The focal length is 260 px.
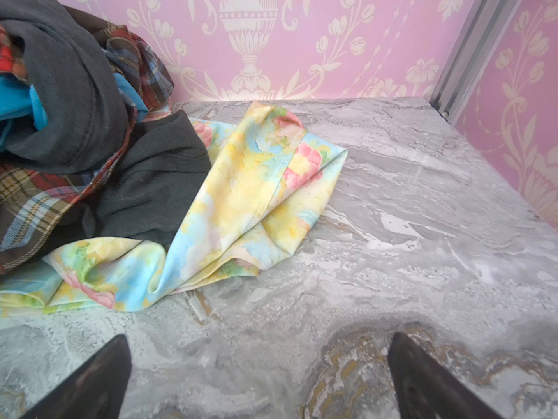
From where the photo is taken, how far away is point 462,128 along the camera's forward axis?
17.77 inches

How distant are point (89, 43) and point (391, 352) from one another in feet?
0.862

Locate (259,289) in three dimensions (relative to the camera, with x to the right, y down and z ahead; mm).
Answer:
(-16, 57, 204)

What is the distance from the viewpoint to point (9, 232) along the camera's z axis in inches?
6.31

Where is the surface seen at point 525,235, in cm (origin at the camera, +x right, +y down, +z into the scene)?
(21.7, 2.1, 25.4)

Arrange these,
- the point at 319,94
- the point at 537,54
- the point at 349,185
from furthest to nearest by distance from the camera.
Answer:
the point at 319,94, the point at 537,54, the point at 349,185

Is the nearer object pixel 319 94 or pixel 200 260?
pixel 200 260

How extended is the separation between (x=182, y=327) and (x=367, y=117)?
34.4 centimetres

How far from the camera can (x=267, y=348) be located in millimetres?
178

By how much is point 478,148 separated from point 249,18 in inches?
15.21

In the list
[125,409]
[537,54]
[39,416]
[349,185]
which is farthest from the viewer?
[537,54]

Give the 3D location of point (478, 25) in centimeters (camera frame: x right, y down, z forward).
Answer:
(27.2, -23.7, 37.7)

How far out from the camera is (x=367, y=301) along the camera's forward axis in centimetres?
20.4

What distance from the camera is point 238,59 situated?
15.52 inches

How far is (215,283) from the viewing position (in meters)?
0.204

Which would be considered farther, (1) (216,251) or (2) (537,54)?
(2) (537,54)

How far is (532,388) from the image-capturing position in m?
0.176

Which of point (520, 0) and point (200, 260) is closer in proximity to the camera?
point (200, 260)

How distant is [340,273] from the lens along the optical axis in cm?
21.8

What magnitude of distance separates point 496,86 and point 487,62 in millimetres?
38

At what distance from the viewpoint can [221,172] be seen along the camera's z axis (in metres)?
0.204

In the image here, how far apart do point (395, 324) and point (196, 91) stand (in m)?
0.408

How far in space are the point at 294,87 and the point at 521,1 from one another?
0.970ft
